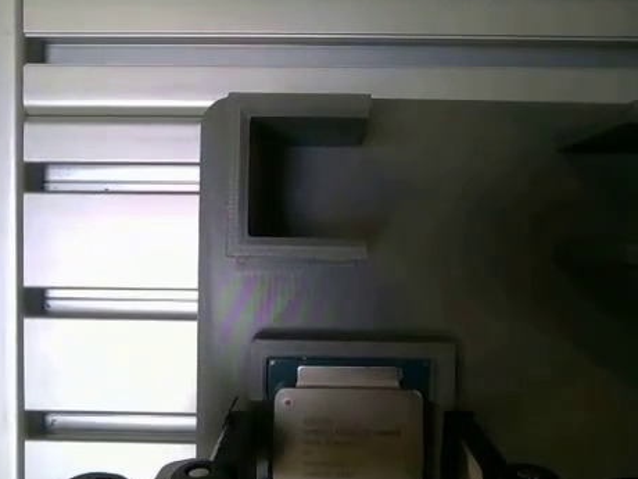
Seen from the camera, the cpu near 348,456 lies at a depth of 15.2 cm.
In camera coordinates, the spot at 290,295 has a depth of 16.4 cm.
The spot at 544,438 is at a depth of 16.6 cm.
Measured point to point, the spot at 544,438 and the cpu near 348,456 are 6.2 cm apart.
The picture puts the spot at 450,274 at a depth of 16.5 cm.
